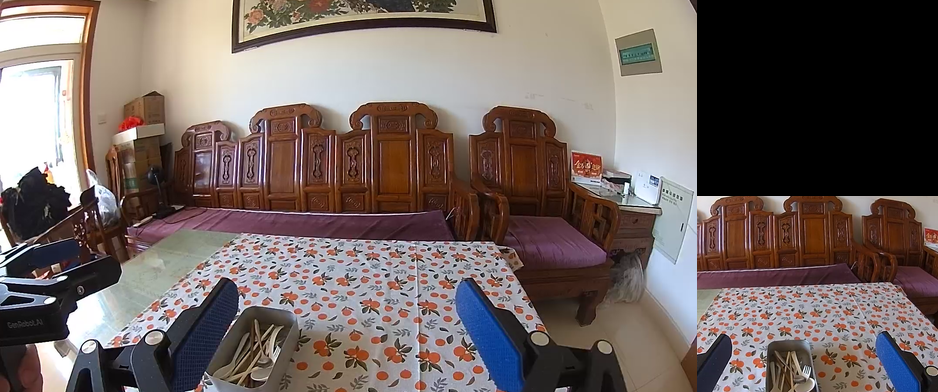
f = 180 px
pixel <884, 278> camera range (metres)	1.22
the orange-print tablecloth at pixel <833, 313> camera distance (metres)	0.75
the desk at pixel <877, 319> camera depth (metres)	0.71
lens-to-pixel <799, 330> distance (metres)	0.64
